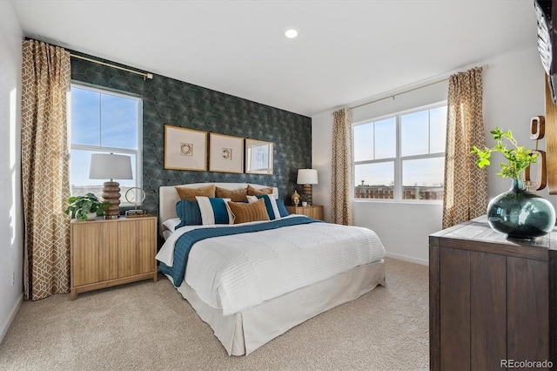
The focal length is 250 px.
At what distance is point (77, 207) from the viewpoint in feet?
8.30

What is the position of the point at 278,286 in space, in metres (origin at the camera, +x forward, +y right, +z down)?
(1.84, 0.00, 0.74)

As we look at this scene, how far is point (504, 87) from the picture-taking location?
2.92 metres

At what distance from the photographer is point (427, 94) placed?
357 centimetres

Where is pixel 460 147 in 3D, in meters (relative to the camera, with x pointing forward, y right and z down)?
(3.15, 2.29, -0.48)

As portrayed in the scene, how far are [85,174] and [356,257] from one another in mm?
3178

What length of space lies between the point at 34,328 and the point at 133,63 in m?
2.83

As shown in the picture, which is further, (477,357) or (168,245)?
(168,245)

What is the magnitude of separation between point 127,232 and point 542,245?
125 inches

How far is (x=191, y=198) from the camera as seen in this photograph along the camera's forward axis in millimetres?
3328

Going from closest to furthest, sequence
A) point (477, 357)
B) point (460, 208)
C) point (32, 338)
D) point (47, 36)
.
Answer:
1. point (477, 357)
2. point (32, 338)
3. point (47, 36)
4. point (460, 208)

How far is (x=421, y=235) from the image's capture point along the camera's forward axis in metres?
3.63

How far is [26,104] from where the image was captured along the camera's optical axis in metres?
2.44

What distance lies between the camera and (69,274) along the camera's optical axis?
8.74 ft

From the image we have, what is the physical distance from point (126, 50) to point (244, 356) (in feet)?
10.5

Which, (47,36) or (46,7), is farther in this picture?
(47,36)

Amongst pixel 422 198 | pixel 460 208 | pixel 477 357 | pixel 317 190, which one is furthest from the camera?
pixel 317 190

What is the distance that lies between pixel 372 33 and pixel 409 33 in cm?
36

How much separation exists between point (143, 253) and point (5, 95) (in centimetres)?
180

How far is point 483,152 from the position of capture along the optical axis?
1157 millimetres

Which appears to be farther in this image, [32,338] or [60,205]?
[60,205]

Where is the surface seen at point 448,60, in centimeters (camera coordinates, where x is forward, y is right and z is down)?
(296, 201, -148)

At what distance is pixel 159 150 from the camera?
338 centimetres
